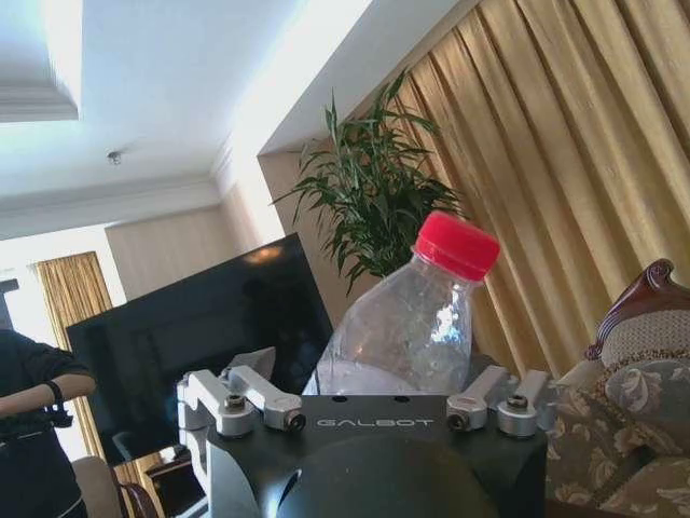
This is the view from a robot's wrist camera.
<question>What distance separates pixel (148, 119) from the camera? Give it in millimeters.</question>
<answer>2439 millimeters or so.</answer>
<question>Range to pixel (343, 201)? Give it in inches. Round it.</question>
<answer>Pixel (343, 201) sits about 84 inches away.</answer>
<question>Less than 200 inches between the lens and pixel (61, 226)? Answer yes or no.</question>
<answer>yes</answer>
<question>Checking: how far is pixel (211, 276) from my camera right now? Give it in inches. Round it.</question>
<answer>The camera is 102 inches from pixel (211, 276).</answer>
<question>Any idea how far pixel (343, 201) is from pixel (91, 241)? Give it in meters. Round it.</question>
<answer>They're about 2.40 meters apart.</answer>
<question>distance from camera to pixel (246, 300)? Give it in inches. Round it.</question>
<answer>That's 100 inches.</answer>
